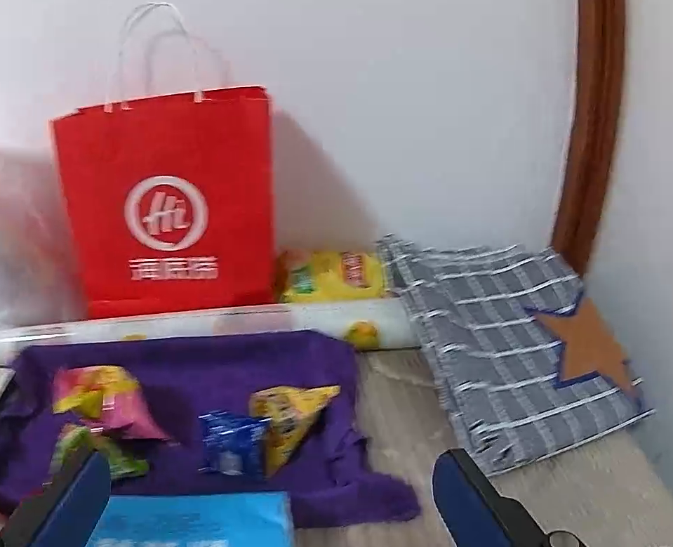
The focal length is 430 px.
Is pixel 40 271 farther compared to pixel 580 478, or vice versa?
pixel 40 271

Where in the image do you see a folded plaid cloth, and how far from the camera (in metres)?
[511,338], 0.459 metres

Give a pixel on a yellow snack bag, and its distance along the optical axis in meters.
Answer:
(335,275), 0.553 meters

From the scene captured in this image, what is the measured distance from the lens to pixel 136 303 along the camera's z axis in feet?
1.53

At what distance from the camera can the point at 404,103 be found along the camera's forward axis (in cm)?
53.0

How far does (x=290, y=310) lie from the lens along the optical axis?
46.7cm

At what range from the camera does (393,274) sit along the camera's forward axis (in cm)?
56.1

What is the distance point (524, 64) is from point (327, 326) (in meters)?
0.46

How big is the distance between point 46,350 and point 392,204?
477 mm

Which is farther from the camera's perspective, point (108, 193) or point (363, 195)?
point (363, 195)

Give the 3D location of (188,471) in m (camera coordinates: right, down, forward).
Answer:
(-0.119, 0.160, 0.310)

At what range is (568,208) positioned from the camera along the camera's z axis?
610 millimetres

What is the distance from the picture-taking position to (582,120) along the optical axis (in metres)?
0.55

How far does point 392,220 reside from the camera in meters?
0.61

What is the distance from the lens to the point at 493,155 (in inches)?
22.99

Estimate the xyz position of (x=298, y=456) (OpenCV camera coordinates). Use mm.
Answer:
(-29, 150, 333)

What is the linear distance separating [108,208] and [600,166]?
0.67 m

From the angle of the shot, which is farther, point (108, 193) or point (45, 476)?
point (108, 193)

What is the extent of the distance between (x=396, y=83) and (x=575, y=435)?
44.9 cm
